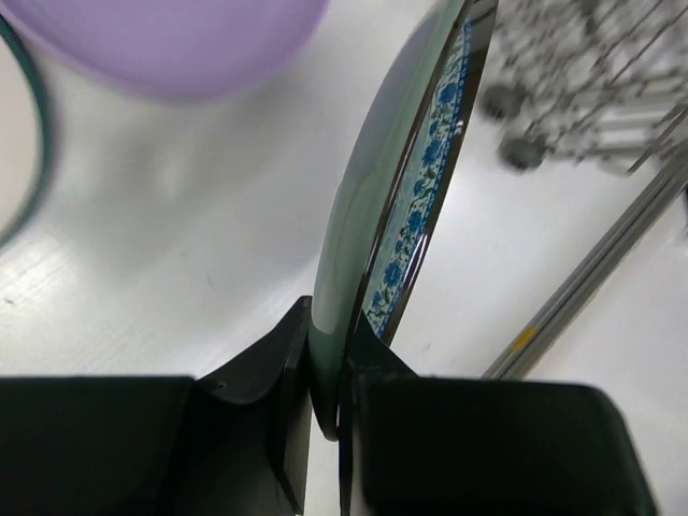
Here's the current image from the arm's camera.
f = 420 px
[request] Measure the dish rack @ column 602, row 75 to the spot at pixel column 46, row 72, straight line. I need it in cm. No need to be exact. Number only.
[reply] 49
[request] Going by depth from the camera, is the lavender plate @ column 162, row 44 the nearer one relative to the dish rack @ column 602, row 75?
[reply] yes
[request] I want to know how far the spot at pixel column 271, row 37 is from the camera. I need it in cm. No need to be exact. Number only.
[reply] 27
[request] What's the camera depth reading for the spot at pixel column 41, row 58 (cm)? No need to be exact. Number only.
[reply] 23
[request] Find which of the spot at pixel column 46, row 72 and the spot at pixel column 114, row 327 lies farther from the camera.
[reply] spot at pixel column 114, row 327
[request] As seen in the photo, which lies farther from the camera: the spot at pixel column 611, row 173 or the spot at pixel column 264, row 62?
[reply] spot at pixel column 611, row 173
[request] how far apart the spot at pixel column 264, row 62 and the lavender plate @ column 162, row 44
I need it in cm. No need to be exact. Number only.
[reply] 6
